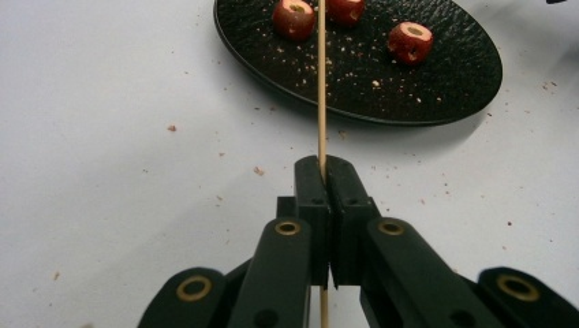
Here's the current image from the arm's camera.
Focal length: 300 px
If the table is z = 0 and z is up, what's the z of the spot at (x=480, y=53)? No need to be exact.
about 19 mm
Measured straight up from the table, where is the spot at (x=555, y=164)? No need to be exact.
about 0 mm
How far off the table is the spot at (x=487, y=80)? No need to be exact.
about 20 mm
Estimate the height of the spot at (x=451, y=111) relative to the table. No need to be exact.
about 21 mm
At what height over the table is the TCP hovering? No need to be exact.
about 35 mm
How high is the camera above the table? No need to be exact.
about 129 mm
